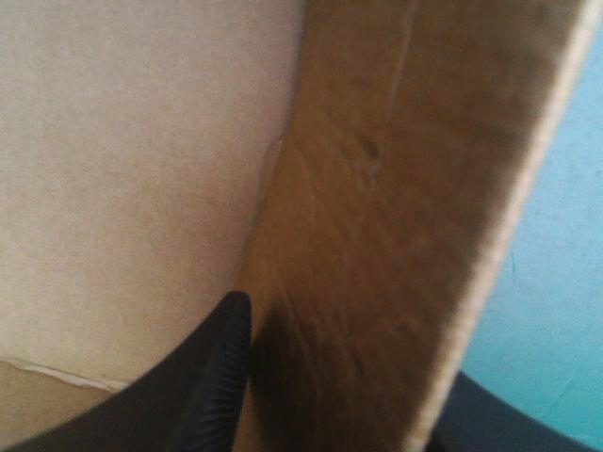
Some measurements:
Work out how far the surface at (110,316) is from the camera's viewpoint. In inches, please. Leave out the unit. 7.1
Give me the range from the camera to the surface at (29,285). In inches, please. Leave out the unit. 7.0
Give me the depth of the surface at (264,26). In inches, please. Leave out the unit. 6.1
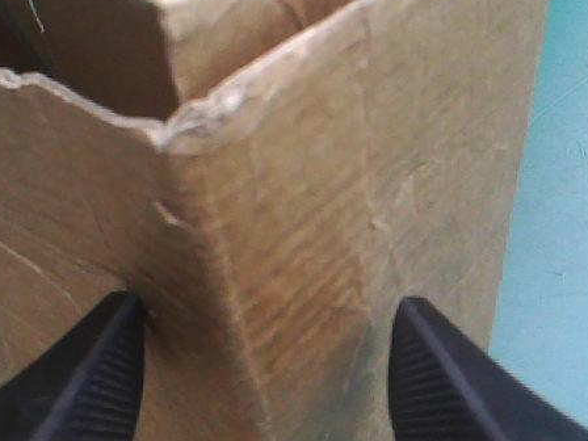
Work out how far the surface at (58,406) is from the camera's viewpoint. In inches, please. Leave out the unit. 3.2
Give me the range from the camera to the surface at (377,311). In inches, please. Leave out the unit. 5.5
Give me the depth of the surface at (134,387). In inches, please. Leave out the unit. 4.5
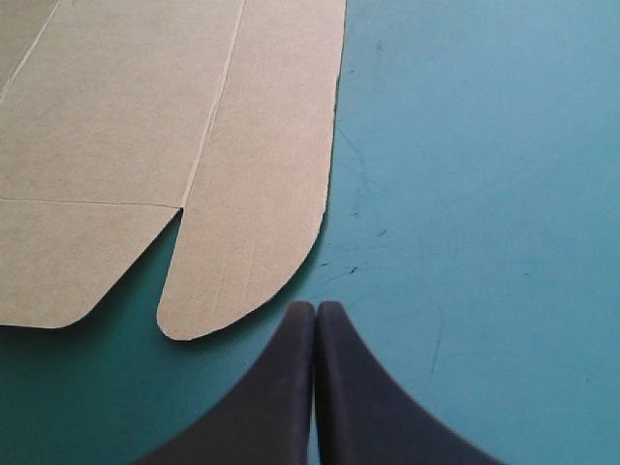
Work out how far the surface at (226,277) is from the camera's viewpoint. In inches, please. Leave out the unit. 11.8
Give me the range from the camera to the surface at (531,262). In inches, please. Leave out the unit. 11.4
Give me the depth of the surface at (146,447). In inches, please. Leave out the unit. 10.0
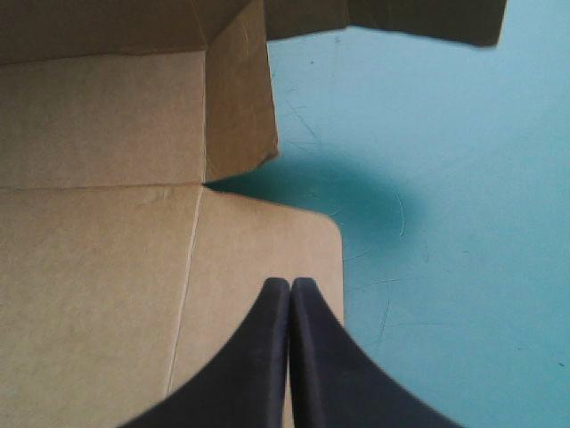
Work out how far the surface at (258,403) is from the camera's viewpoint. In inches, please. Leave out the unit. 2.5
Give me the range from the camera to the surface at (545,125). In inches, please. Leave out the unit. 13.4
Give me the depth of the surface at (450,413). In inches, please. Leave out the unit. 9.4
